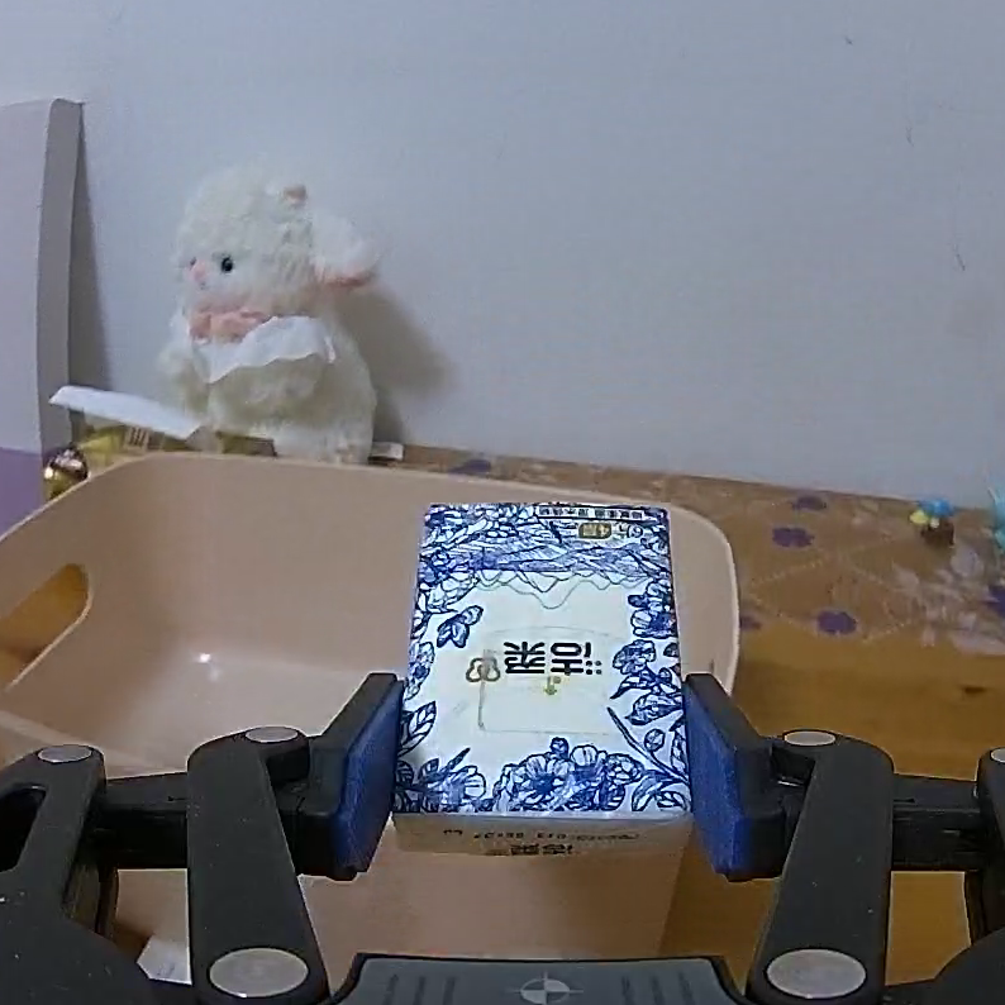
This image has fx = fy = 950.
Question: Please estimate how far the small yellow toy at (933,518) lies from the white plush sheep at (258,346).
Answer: 0.472 metres.

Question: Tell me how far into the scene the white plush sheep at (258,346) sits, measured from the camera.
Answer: 0.607 metres.

